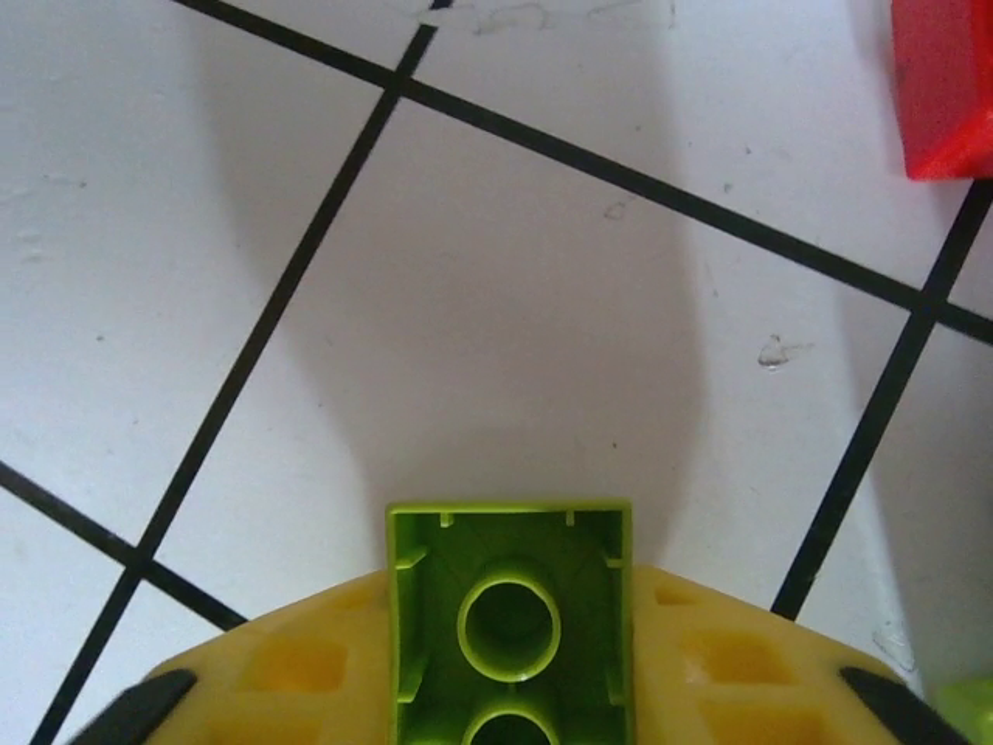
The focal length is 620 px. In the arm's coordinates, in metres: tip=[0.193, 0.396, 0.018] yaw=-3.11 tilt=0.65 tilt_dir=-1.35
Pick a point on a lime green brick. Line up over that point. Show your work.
Lime green brick: at (509, 559)
Where the gripper would land: (509, 605)
Offset right in the picture ≈ 0.001 m
Offset up in the picture ≈ 0.008 m
Picture right, in the arm's axes = (cos(yaw), sin(yaw)) = (cos(-3.11), sin(-3.11)) = (-1.000, -0.032)
Picture up, in the arm's axes = (-sin(yaw), cos(yaw)) = (0.032, -1.000)
Move = offset right × picture right + offset up × picture up = 0.001 × (-1.000, -0.032) + 0.008 × (0.032, -1.000) = (-0.001, -0.008) m
Goal = tip + move = (0.193, 0.396) + (-0.001, -0.008) = (0.192, 0.388) m
Distance to move = √((-0.001)² + (-0.008)²) = 0.008 m
Lined up already (within 0.02 m)? 0.008 < 0.02, so yes
